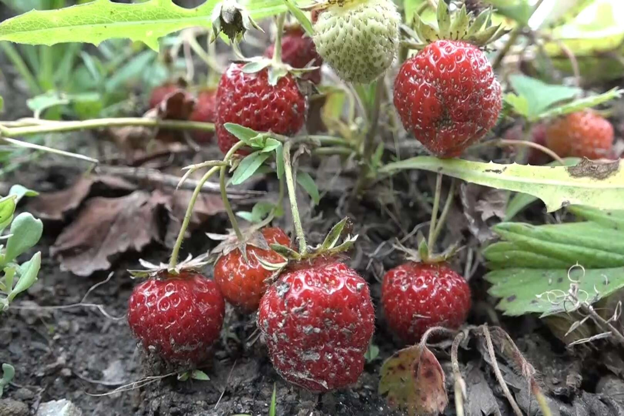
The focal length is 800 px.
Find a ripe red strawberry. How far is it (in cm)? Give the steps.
Location: (317, 325)
Opposite edges: (316, 391), (320, 260)
Apparent span = √((320 - 316)² + (391 - 260)²) = 131 px
True span ≈ 2.9 cm
Depth = focal length × true span / apparent span = 800 × 2.9 / 131 = 17.7 cm
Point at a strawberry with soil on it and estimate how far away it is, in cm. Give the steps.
Location: (448, 93)
Opposite edges: (438, 156), (462, 7)
Apparent span = √((462 - 438)² + (156 - 7)²) = 151 px
True span ≈ 3.7 cm
Depth = focal length × true span / apparent span = 800 × 3.7 / 151 = 19.6 cm
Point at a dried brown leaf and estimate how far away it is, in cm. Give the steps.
Location: (108, 230)
Opposite edges: (59, 259), (166, 198)
Apparent span = √((166 - 59)² + (259 - 198)²) = 123 px
True span ≈ 3.8 cm
Depth = focal length × true span / apparent span = 800 × 3.8 / 123 = 24.7 cm
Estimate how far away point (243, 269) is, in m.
0.196
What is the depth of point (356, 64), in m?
0.190
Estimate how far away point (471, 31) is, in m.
0.201
